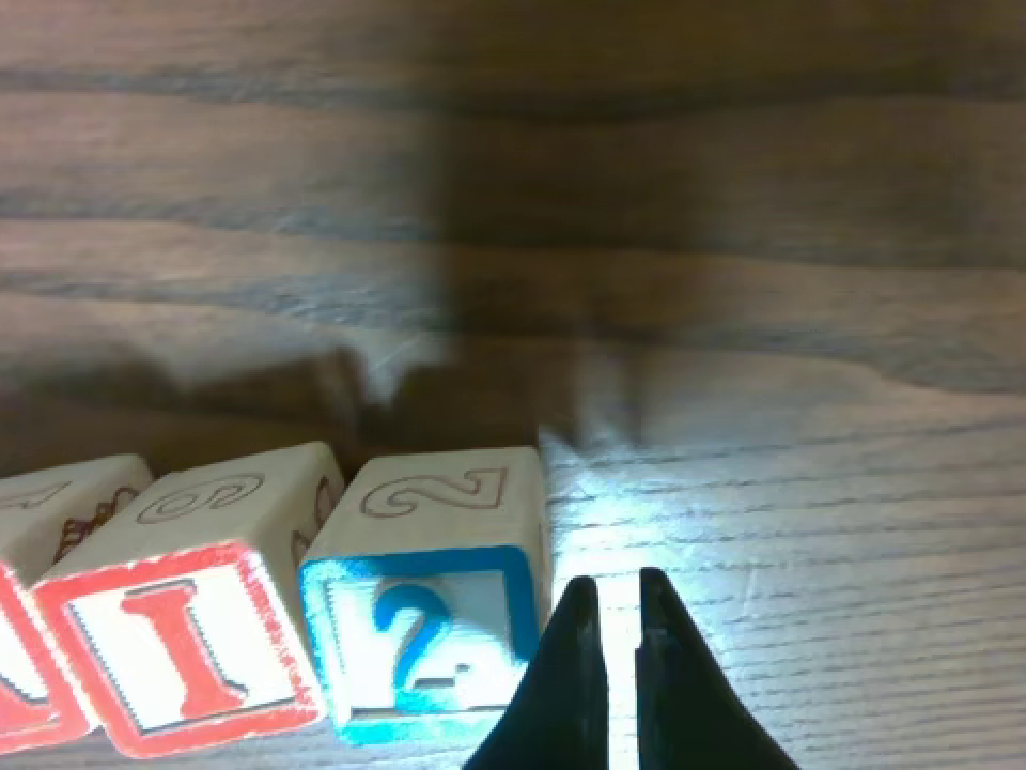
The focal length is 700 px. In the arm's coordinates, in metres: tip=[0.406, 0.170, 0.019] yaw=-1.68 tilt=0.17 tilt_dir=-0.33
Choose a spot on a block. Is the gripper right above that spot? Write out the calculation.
Block: pixel (1, 698)
Going straight down, the gripper lands at: (594, 542)
Offset right in the image ≈ -0.079 m
Offset up in the image ≈ -0.006 m
Image right, in the arm's axes = (cos(yaw), sin(yaw)) = (cos(-1.68), sin(-1.68)) = (-0.109, -0.994)
Image up, in the arm's axes = (-sin(yaw), cos(yaw)) = (0.994, -0.109)
Move = offset right × image right + offset up × image up = -0.079 × (-0.109, -0.994) + (-0.006) × (0.994, -0.109) = (0.003, 0.079) m
Target = tip + move = (0.406, 0.170) + (0.003, 0.079) = (0.409, 0.249) m
Length of the move = √(0.003² + 0.079²) = 0.079 m
Lined up (within 0.02 m)? 0.079 ≥ 0.02, so no
